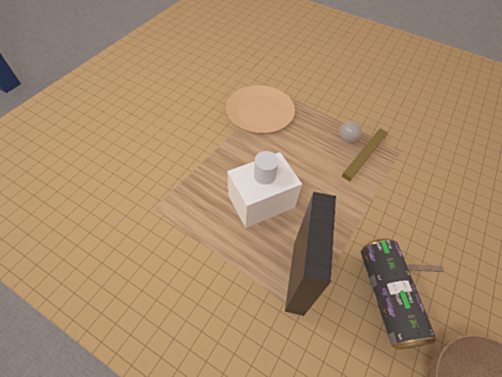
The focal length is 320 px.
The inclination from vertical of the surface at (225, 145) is 89°.
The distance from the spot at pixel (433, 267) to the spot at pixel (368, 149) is 227mm.
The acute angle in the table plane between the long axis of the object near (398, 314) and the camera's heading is 10°.
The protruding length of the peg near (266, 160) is 36mm.
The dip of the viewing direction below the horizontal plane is 56°.
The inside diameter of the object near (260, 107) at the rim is 136mm.
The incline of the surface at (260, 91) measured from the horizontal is 17°.
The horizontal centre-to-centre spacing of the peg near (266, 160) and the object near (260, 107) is 211mm.
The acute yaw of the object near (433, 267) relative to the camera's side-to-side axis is 2°.
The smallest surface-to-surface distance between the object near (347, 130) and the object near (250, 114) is 93mm.
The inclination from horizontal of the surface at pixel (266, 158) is 0°.
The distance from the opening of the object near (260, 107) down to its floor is 8mm.
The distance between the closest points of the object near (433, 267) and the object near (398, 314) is 13mm.
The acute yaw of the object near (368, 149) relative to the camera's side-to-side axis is 51°.
